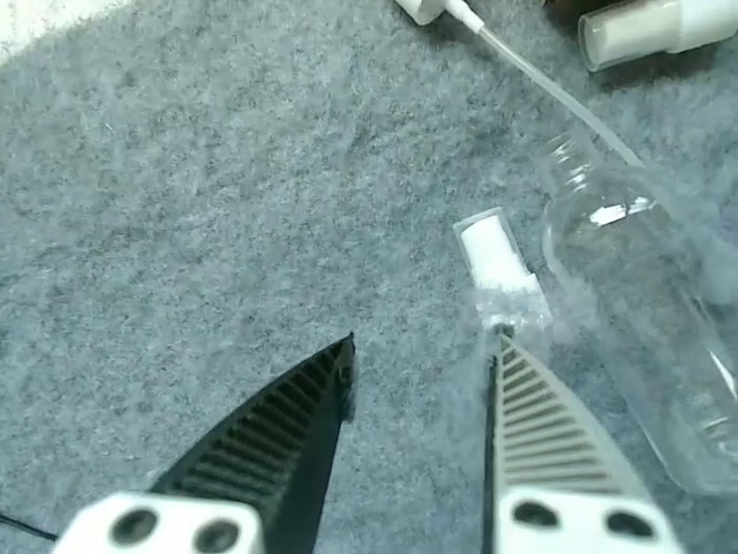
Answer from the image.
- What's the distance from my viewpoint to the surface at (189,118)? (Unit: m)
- approx. 0.20 metres
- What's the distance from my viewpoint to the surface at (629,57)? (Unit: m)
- approx. 0.16 metres
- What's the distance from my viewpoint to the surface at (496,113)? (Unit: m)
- approx. 0.18 metres
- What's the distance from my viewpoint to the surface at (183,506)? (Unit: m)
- approx. 0.08 metres
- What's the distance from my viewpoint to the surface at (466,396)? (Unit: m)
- approx. 0.19 metres
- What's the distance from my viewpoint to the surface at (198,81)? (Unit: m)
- approx. 0.19 metres
